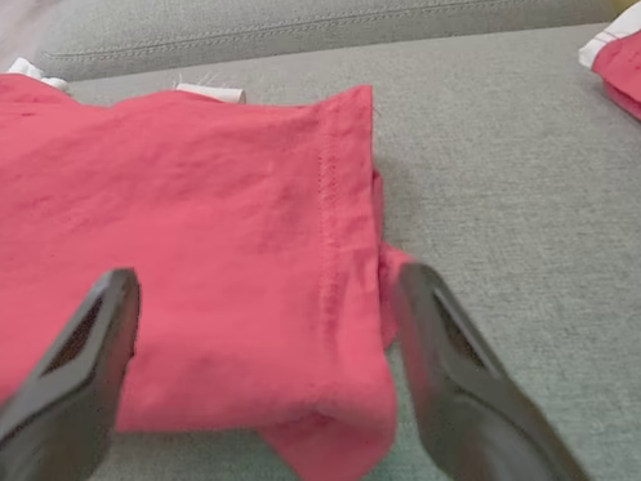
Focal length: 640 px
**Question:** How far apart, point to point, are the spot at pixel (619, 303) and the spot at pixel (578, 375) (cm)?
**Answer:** 3.2 centimeters.

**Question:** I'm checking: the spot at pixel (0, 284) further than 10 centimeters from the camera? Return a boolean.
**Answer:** True

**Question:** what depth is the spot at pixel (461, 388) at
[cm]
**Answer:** 8.4 centimeters.

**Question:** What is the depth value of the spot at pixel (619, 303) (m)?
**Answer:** 0.193 meters.

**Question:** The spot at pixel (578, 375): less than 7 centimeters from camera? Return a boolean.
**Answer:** False

